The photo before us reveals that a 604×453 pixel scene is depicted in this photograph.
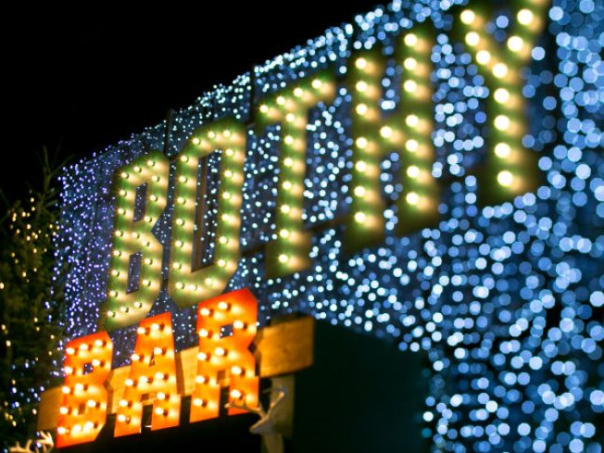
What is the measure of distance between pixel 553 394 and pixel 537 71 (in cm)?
186

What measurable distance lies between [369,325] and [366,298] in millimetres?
182

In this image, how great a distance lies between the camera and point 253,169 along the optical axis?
6327 mm

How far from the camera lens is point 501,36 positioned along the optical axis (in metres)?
4.79

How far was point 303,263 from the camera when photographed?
544 centimetres

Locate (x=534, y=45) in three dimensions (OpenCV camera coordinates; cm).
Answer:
(138, -107, 462)

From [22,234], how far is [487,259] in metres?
5.51

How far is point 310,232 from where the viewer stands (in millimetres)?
5520

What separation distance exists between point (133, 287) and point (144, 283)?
0.97ft

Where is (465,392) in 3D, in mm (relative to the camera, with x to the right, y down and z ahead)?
(902, 916, 4309)

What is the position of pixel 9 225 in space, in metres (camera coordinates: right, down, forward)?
(-3.13, -0.01, 8.23)

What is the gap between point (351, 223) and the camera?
16.9ft

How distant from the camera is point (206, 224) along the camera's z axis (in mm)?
6554

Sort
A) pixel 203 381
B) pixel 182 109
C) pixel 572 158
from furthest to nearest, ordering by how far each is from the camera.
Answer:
pixel 182 109 > pixel 203 381 > pixel 572 158

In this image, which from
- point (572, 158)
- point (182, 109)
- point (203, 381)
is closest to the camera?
point (572, 158)

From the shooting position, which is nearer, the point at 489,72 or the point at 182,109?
the point at 489,72

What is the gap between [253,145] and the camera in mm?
6421

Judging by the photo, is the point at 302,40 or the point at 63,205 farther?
the point at 63,205

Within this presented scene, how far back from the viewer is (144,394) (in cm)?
612

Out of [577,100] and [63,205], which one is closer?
[577,100]

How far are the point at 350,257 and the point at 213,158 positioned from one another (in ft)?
7.00

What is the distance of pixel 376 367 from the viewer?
4542 millimetres

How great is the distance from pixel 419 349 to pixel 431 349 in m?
0.08
